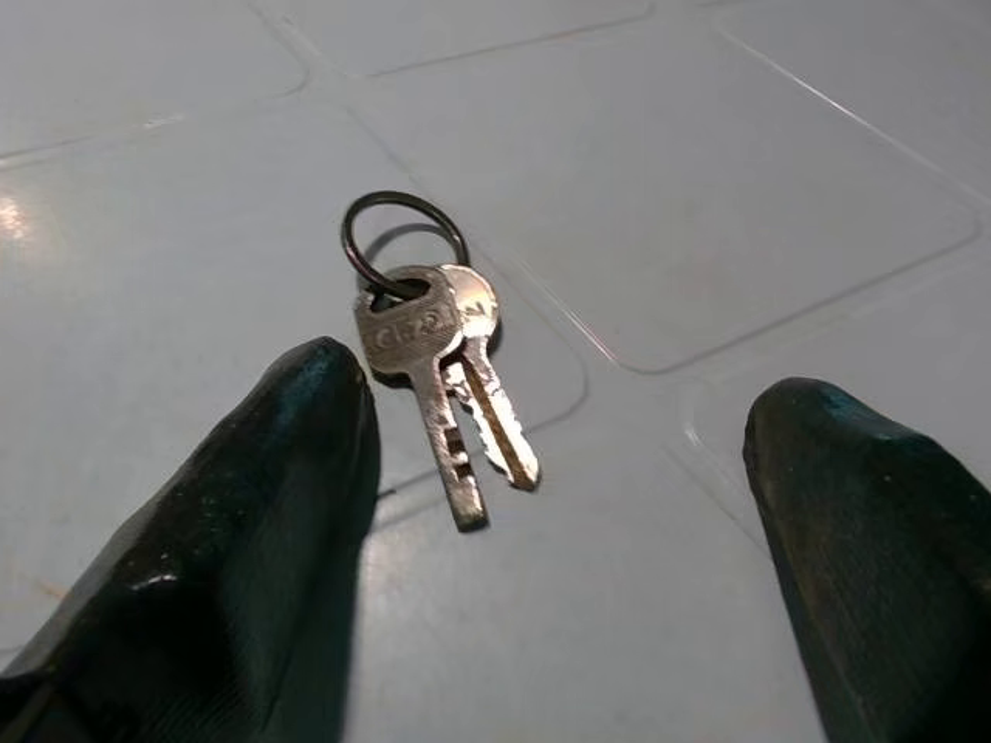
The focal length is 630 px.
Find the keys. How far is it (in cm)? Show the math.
Pixel: (435, 364)
Endpoints: (371, 374), (490, 344)
Span in pixels = √((490 − 371)² + (374 − 344)²) = 123 px
Physical span ≈ 2.1 cm
Distance from the camera = focal length × physical span / span in pixels = 630 × 2.1 / 123 = 10.8 cm
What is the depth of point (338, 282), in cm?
12.0
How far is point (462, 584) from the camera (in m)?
0.09
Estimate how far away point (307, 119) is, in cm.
14.8
